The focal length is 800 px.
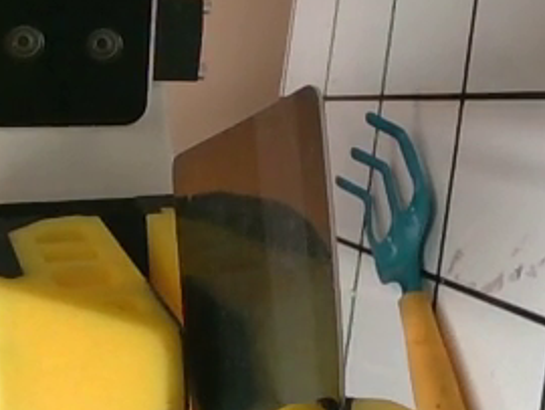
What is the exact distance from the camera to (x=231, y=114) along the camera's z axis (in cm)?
76.1

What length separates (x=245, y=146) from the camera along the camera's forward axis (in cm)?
11.5

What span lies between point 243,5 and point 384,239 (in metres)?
0.360

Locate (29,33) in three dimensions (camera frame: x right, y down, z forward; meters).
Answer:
(-0.057, -0.040, 0.188)

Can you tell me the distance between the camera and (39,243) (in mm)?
158

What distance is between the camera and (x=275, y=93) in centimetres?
72.5

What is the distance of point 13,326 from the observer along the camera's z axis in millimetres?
135

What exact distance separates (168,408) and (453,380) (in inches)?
11.65

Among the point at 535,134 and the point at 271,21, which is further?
the point at 271,21

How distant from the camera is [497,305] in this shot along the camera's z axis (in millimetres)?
380

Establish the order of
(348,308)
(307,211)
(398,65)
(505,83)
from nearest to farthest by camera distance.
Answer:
1. (307,211)
2. (505,83)
3. (398,65)
4. (348,308)

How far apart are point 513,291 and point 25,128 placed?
0.828 feet

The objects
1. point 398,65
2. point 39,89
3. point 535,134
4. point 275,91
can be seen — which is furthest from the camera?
point 275,91

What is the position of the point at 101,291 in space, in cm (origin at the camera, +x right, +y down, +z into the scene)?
(-2.9, 1.4, 13.8)

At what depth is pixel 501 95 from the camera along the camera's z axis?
39.1 centimetres

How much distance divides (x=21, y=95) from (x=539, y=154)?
24.8 cm

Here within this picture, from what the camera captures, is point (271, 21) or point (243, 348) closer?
point (243, 348)

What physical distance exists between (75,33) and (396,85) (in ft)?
1.098

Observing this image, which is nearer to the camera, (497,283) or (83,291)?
(83,291)

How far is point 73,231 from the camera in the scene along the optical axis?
16.6cm

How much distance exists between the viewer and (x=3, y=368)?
5.33 inches

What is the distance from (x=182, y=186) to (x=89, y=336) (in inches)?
1.15

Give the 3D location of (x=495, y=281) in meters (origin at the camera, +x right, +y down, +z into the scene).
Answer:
(0.108, 0.037, 0.383)
